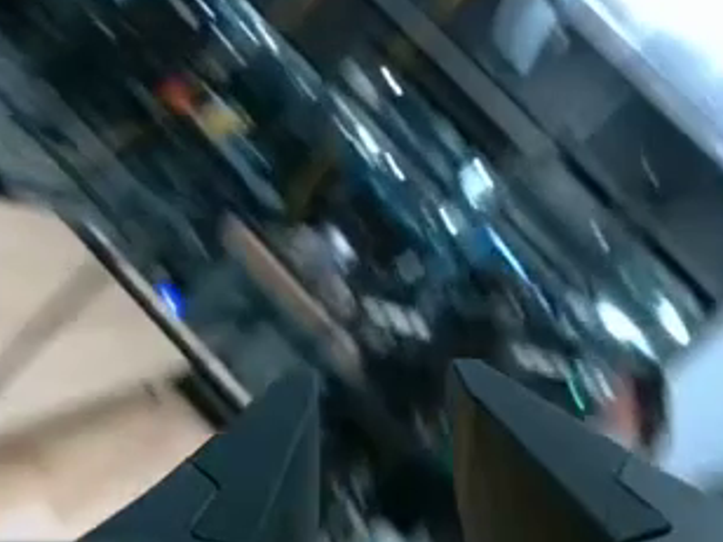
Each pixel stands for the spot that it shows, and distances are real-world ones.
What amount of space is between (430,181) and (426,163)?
0.083m

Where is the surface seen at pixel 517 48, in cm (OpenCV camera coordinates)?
(64.2, -92.7, 319.3)

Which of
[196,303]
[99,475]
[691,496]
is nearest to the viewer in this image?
[691,496]

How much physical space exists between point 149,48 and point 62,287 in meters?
3.058

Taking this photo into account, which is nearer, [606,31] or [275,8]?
[606,31]

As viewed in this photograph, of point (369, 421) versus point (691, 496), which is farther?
point (369, 421)

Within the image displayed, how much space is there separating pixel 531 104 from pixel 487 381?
126.87 inches

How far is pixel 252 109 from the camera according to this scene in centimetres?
331.3

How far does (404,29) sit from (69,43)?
153.5cm

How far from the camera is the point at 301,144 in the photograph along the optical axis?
3.283 metres

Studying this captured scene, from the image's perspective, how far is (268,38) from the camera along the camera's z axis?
3.318 meters

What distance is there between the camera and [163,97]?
335.3cm

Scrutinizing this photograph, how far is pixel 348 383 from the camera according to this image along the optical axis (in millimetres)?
761

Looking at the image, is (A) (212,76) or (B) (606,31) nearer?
(B) (606,31)

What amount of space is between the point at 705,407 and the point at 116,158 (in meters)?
2.584

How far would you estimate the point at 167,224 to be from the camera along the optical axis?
3.307 metres

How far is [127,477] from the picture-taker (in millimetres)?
541

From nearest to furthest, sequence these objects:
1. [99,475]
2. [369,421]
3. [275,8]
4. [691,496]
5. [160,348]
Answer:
[691,496], [99,475], [160,348], [369,421], [275,8]

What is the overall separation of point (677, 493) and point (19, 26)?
390.0 cm

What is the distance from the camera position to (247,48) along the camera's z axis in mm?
3324

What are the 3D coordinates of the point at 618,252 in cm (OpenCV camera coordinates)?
(100.8, -7.5, 307.1)

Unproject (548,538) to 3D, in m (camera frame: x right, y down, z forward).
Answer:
(0.017, 0.025, 0.072)

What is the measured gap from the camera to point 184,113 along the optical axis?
334.3 cm
